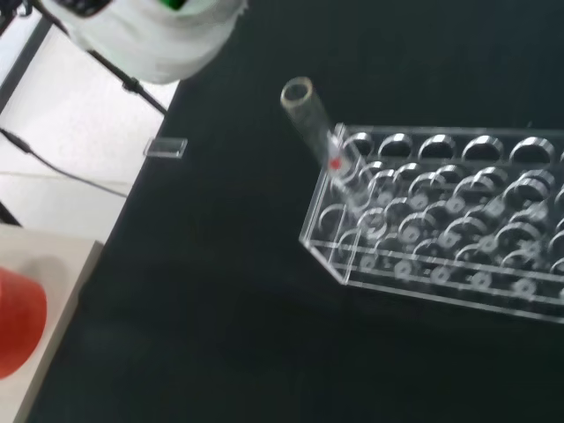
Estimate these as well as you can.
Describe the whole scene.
A clear plastic rack with rows of round holes sits on a dark surface, with a transparent tube leaning in one corner and a red mark near it. A small clear rectangular piece lies near the edge of the surface. On the left are a rounded red object, thin dark cables and a pale floor, and part of a white device shows at the top.

Answer this for the image: the surface at (x=183, y=205) closer to the camera than the rack at pixel (x=440, y=225)? Return a boolean.
False

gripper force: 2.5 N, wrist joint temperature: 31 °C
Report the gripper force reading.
The gripper force is 2.5 N.

How far off is the tube at pixel (x=322, y=145) from whoever took this picture (mm)? Write numbers in words.
Two hundred seventy-seven millimetres.

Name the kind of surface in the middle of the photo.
A dark, flat surface.

Depth estimate for the surface at (x=504, y=79), please. Use mm. Write numbers in words.
Three hundred ninety millimetres.

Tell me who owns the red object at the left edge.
I can't tell who owns it from a photo.

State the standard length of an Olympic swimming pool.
An Olympic swimming pool is 50 metres long.

